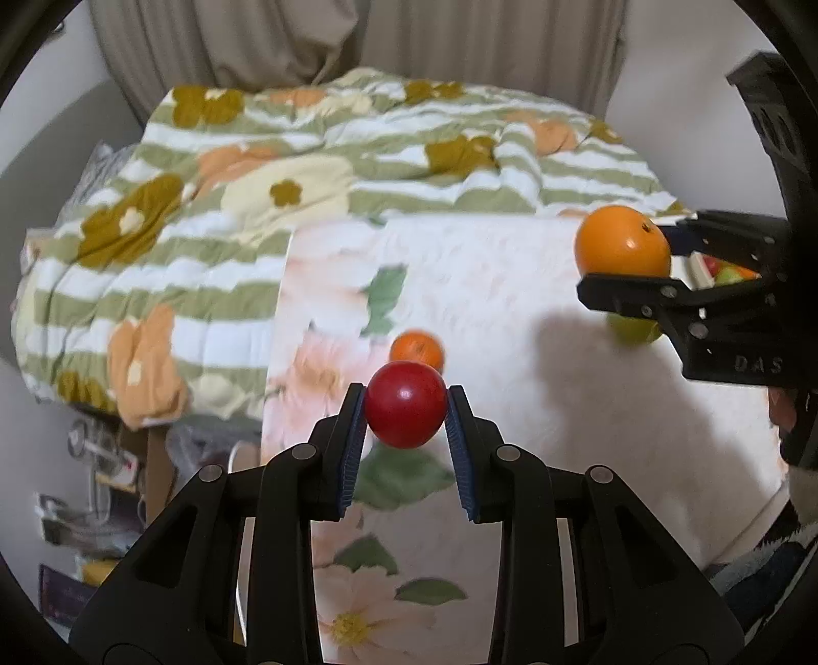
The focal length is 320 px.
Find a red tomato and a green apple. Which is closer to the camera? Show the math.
Red tomato: at (404, 400), depth ≈ 10.2 cm
Green apple: at (629, 331), depth ≈ 20.9 cm
Depths: 10.2 < 20.9
Answer: red tomato
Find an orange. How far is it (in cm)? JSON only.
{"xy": [617, 241], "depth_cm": 12.2}
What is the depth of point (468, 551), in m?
0.152
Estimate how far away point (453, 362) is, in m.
0.220
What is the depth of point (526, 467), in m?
0.067
